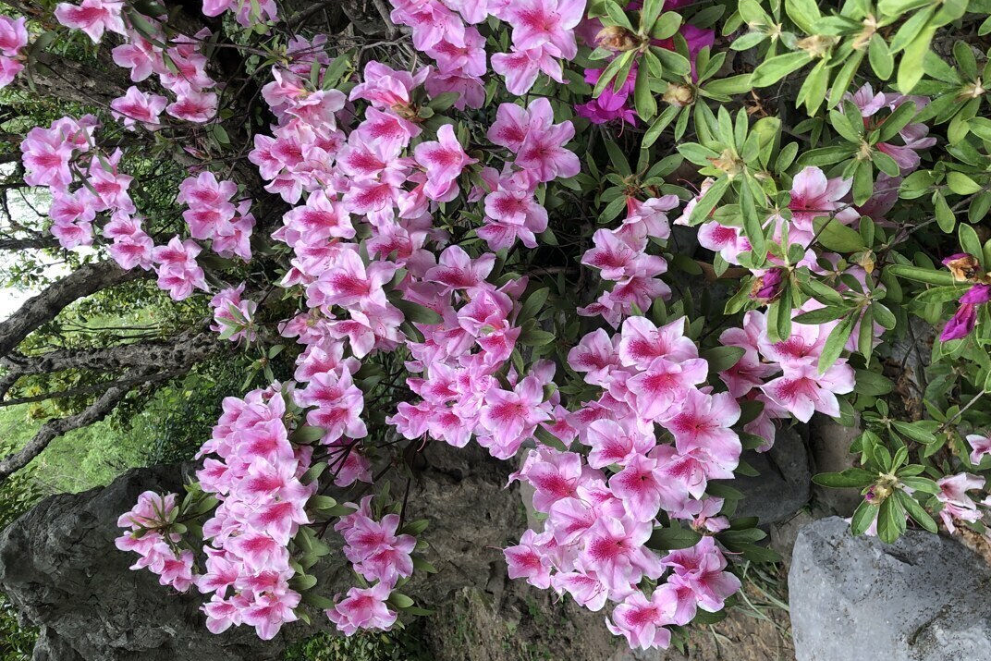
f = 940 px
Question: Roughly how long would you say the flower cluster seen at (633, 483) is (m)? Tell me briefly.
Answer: Around 0.246 metres, longest side.

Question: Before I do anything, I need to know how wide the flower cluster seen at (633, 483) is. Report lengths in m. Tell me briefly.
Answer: About 0.165 metres.

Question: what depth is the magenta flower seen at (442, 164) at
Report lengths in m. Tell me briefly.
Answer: The depth is 0.735 metres.

